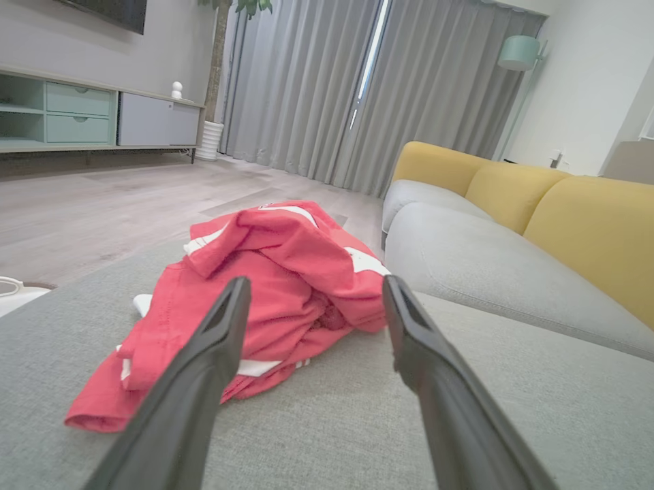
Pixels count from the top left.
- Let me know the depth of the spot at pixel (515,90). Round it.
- 3.28 meters.
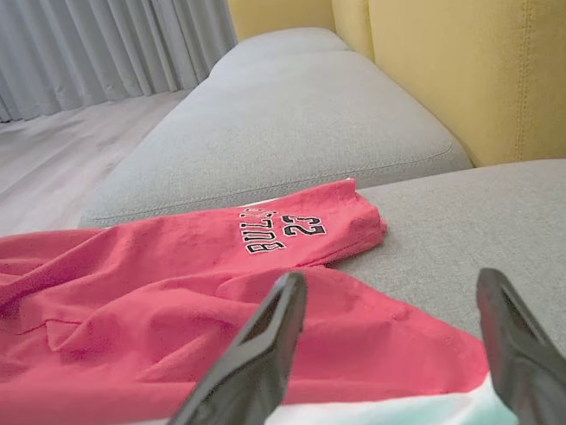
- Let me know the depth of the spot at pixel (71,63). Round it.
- 3.57 meters.
